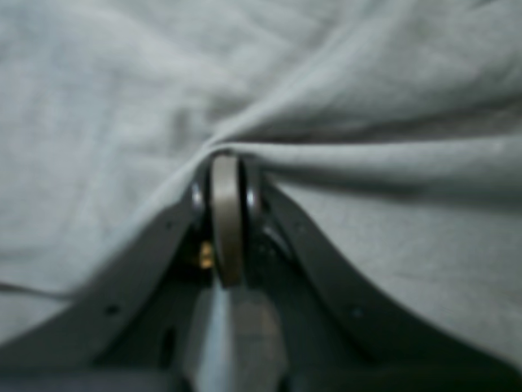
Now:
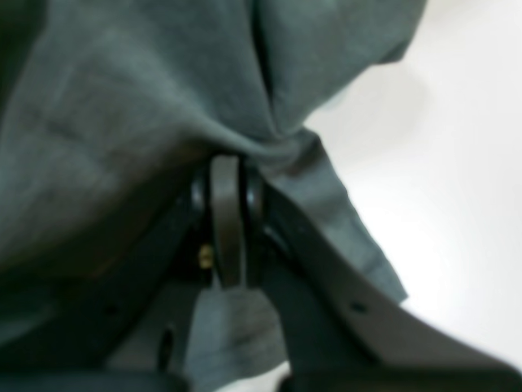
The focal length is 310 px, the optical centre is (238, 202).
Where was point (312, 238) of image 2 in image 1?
on the gripper
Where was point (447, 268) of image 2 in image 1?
out of view
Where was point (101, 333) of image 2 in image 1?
on the gripper
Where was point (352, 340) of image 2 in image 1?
on the gripper
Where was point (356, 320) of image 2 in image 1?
on the gripper
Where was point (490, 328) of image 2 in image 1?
out of view
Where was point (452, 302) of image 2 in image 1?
out of view
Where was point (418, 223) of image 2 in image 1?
out of view
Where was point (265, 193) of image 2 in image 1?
on the gripper
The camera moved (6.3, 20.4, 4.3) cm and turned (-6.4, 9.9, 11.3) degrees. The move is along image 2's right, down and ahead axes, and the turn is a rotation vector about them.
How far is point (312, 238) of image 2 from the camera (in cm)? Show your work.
Same point in image 1: it moves with the camera, so can't triangulate
Depth by eye ≈ 7.7 cm
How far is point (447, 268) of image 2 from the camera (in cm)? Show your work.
Same point in image 1: out of view, so can't triangulate
Depth by eye ≈ 14.2 cm
